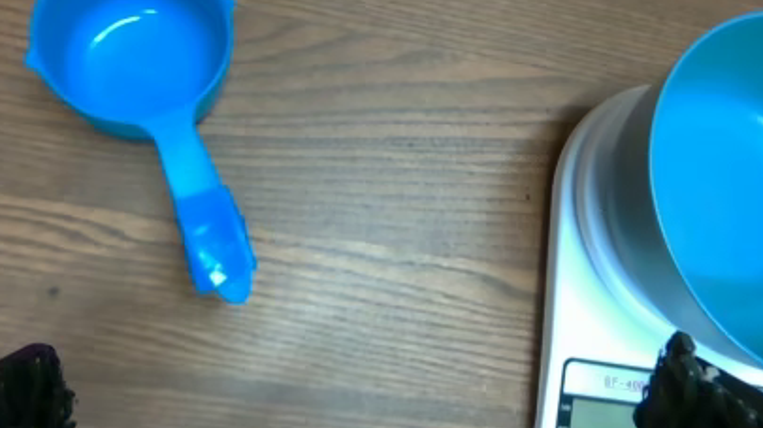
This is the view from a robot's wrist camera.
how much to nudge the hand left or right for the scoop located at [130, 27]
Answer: 0.124 m left.
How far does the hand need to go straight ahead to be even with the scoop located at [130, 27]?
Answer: 0.247 m.
